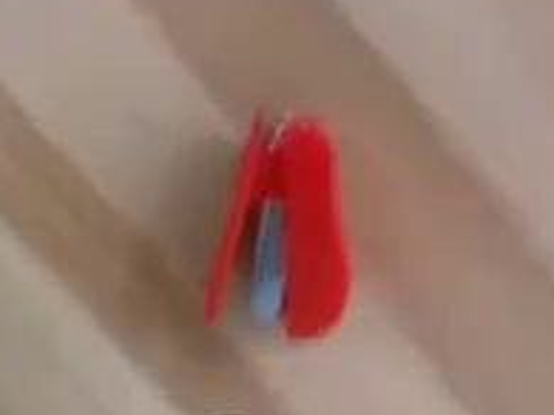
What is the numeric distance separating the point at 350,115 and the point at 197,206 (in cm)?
3.3

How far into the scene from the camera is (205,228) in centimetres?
17.3

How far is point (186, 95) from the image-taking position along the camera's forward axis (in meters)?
0.17

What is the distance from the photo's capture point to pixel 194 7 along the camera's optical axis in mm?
167

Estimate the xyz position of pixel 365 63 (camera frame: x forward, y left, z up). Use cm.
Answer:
(16.9, -1.6, 2.6)

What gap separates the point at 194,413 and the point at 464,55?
3.34 inches

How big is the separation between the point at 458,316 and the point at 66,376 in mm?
76

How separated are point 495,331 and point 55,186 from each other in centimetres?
8.8

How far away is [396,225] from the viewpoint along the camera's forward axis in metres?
0.17

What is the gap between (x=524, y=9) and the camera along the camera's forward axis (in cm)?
16.9

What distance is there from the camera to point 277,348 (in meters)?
0.18

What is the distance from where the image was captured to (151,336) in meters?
0.17

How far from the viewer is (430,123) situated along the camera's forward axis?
0.562ft

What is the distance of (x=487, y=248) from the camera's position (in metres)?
0.17

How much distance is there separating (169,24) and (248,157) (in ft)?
0.09

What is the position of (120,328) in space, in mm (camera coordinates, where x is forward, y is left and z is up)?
(174, 29, -23)

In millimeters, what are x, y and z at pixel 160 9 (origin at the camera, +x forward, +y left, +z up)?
(166, 20, 34)

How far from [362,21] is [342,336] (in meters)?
0.06
